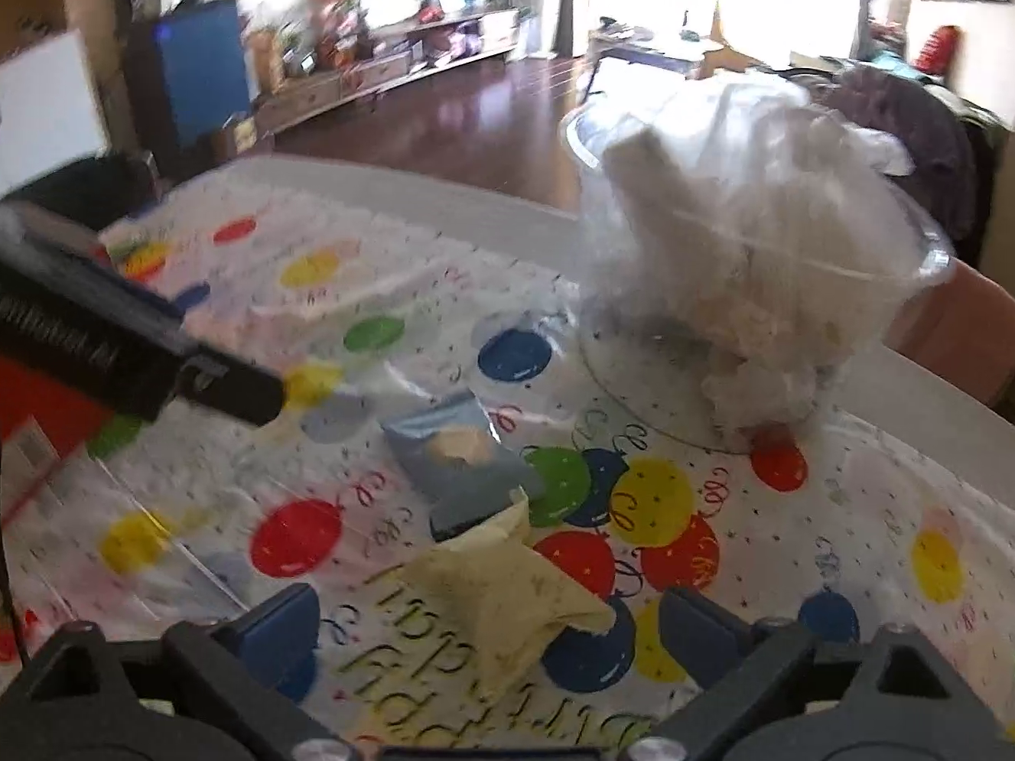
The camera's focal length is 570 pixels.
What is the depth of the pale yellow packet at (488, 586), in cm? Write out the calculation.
Real size ≈ 6.2 cm
Opposite edges: (457, 537), (537, 663)
Size in the image = √((537 - 457)² + (663 - 537)²) = 149 px
Distance = focal length × real size / size in the image = 570 × 6.2 / 149 = 23.7 cm
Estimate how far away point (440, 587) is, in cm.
23.6
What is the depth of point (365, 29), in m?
2.40
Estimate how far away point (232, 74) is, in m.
1.78
